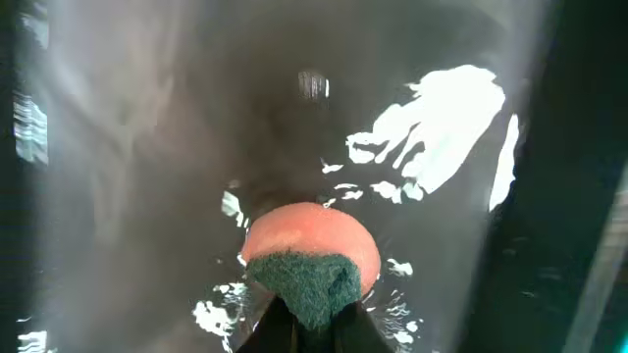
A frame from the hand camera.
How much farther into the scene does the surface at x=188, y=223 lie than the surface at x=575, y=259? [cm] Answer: 3.6
